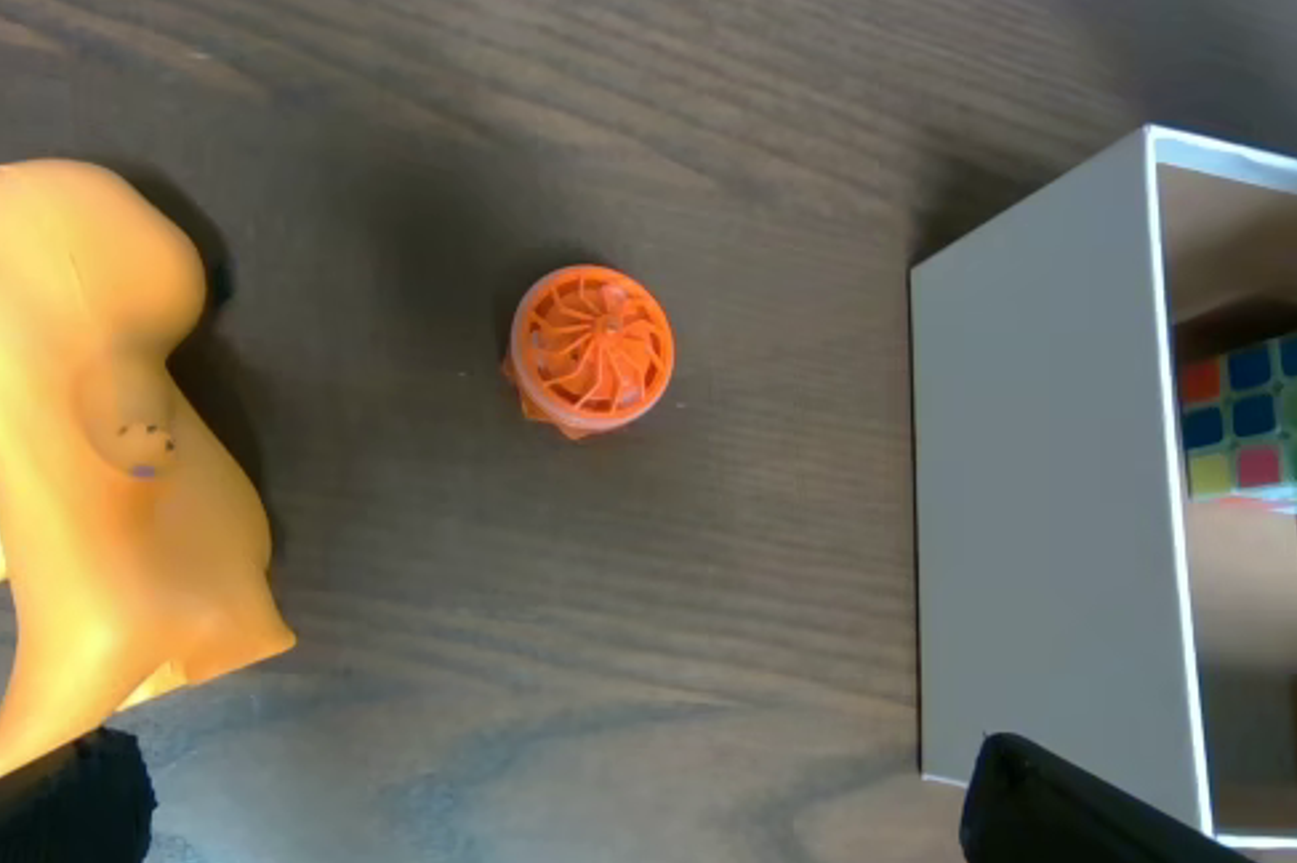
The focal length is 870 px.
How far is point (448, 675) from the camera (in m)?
0.262
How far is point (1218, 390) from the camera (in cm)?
33.2
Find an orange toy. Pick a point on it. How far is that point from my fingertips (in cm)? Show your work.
Where the fingertips would meet: at (536, 779), depth ~ 9.5 cm
Orange toy: at (43, 296), depth ~ 19.7 cm
Ahead = object depth - fingertip depth = 19.7 - 9.5 = 10.2 cm
Right of the fingertips ~ -11.4 cm
Down from the fingertips ~ -7.4 cm
Distance = sqrt(ahead**2 + right**2 + down**2) = sqrt(10.2**2 + (-11.4)**2 + (-7.4)**2) = 17.0 cm
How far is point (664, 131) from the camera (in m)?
0.315
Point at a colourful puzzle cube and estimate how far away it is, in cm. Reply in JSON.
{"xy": [1287, 400], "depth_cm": 30.9}
